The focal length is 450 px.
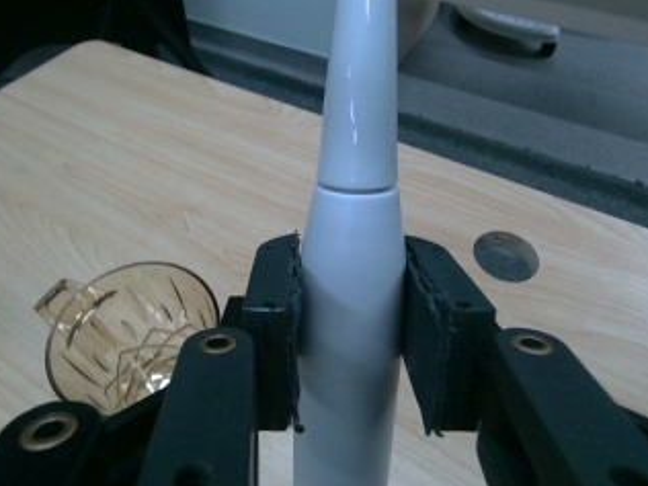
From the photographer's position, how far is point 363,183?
0.084m

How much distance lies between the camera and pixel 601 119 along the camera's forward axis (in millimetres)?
1443

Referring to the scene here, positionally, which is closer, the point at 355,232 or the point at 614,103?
the point at 355,232

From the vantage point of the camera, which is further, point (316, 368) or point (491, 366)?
point (316, 368)

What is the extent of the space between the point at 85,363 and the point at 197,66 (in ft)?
4.636

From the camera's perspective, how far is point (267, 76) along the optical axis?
5.170ft

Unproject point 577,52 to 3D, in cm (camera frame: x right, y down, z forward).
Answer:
(95.1, -71.7, 169.6)

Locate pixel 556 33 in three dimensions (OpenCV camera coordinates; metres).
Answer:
(0.836, -0.753, 1.622)

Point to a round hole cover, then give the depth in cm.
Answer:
(503, 253), 35.9 cm

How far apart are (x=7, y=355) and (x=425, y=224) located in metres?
0.322

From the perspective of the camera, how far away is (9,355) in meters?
0.292

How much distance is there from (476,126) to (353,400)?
146.0 cm

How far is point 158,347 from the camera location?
267 mm

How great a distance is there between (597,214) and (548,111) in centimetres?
126.2

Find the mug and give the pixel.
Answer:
(128,333)

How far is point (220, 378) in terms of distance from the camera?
61 mm

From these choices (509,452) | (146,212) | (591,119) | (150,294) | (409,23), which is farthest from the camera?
(409,23)

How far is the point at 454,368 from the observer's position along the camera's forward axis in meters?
0.076

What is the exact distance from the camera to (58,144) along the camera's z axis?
0.426 meters
